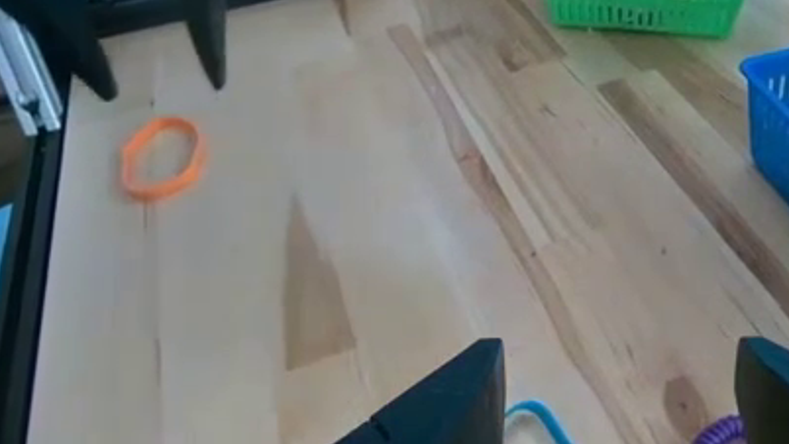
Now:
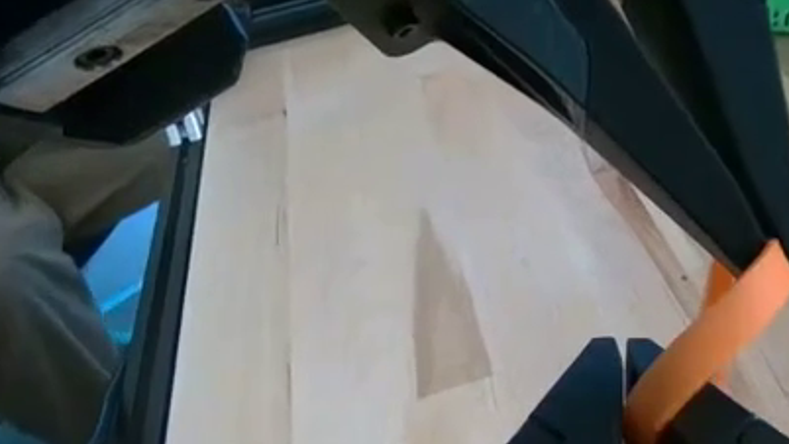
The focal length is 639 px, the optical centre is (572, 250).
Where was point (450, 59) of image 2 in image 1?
[324, 48]
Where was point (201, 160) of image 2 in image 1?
[60, 151]
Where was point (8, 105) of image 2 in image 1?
moved
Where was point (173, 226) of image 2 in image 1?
[29, 225]
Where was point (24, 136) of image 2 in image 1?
moved
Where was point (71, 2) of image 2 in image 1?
moved
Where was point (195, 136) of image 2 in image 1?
[53, 126]
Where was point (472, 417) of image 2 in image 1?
[336, 385]
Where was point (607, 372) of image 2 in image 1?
on the gripper
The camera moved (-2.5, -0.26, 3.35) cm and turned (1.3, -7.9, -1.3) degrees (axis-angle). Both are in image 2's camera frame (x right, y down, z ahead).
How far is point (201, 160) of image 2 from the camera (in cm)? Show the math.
Match in image 1: (60, 151)
Lens distortion: too large to triangulate
Depth by eye ≈ 38.8 cm
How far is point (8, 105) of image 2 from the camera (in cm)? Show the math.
Match in image 1: it moved, so can't triangulate
Depth by eye ≈ 9.2 cm
